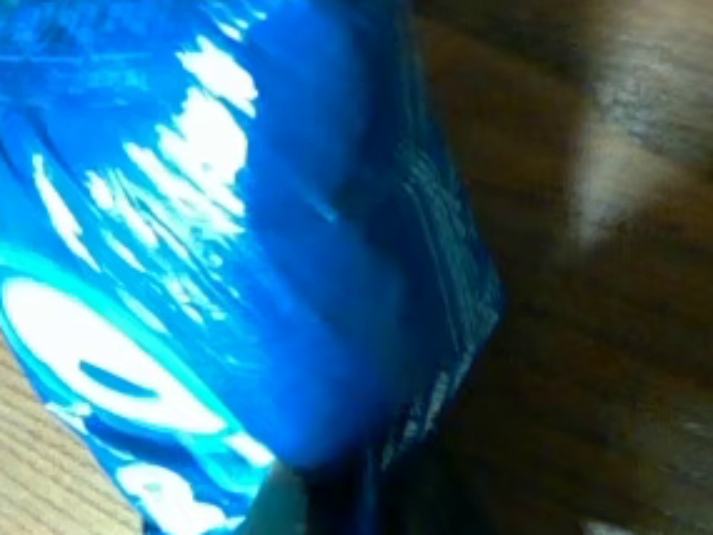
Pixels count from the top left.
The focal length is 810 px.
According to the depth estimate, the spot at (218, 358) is 3.0 in from the camera.
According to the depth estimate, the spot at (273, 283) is 2.8 in from the camera.
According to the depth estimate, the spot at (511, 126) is 3.2 in from the camera.
